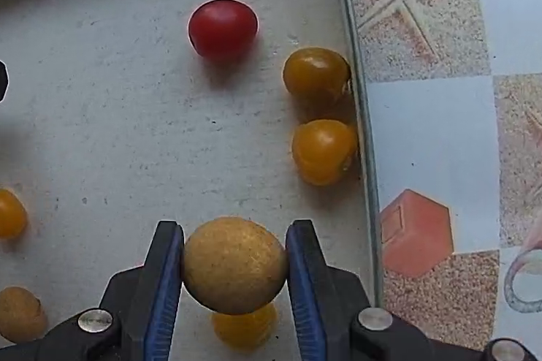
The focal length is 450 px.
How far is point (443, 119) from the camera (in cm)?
15.1
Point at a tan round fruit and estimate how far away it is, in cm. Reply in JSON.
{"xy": [233, 264], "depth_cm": 10.5}
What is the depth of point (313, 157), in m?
0.14
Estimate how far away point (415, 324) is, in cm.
14.8
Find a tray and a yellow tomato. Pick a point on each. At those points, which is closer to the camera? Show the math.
Tray: pixel (115, 133), depth: about 17.9 cm
Yellow tomato: pixel (326, 142), depth: about 14.1 cm
Depths: 14.1 < 17.9
Closer to the camera: yellow tomato
